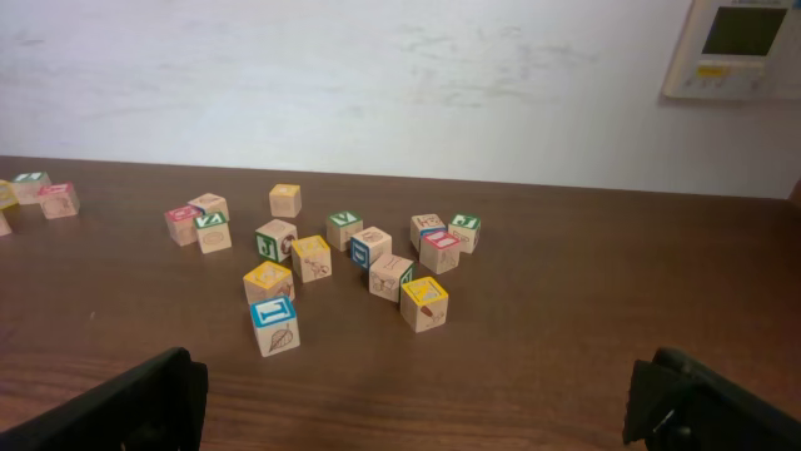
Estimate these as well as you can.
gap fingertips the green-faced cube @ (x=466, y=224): 353 millimetres.
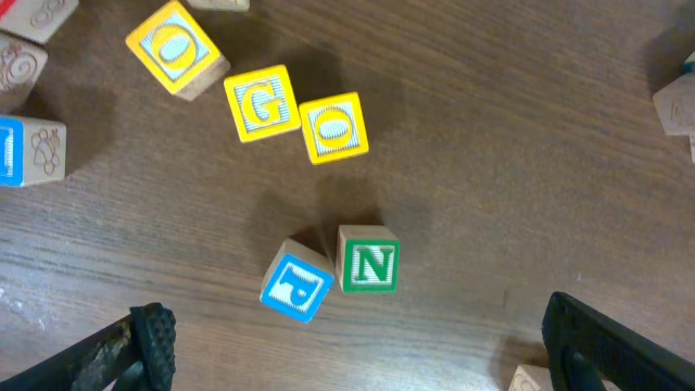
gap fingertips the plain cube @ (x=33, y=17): 195 millimetres.
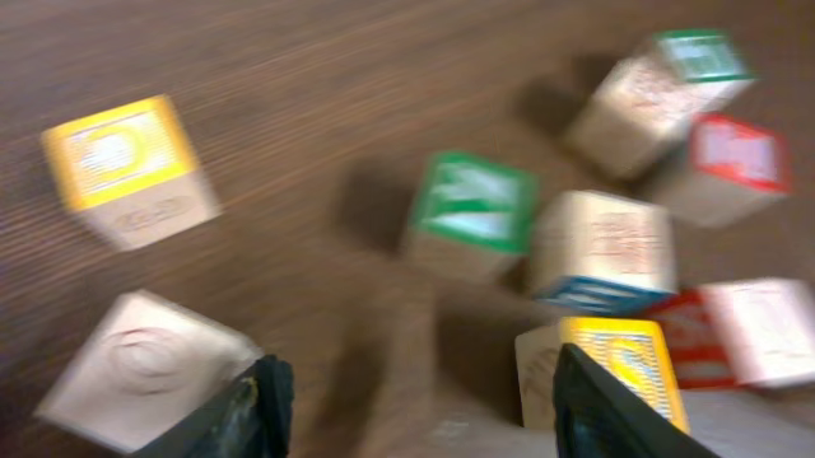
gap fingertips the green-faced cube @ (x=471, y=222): 50 millimetres.
